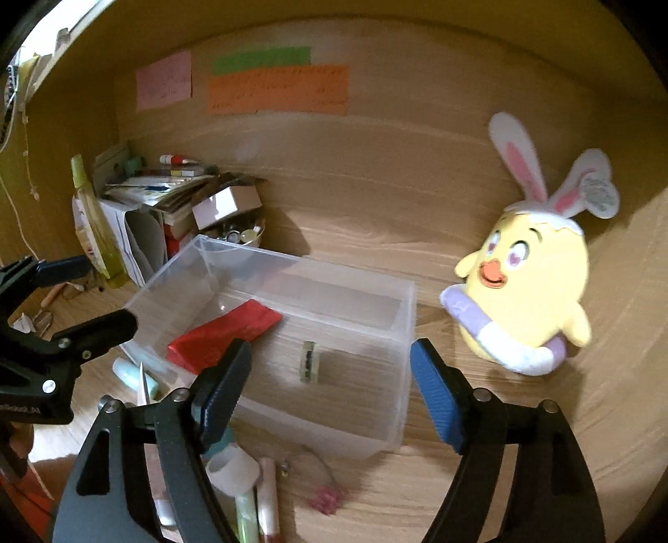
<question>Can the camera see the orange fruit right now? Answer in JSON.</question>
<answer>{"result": false}</answer>
<question>What distance is there between the spot at pixel [187, 222] and the spot at pixel [163, 346] (millimeters)? Answer in JSON.</question>
<answer>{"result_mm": 178}</answer>
<question>The spot at pixel [109, 305] vs the spot at pixel [241, 478], which is nearer the lens? Answer in JSON.</question>
<answer>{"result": "spot at pixel [241, 478]"}</answer>
<question>Compute the depth of the red packet in camera coordinates. Give it in millimeters. Answer in JSON.</question>
<answer>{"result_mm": 251}</answer>
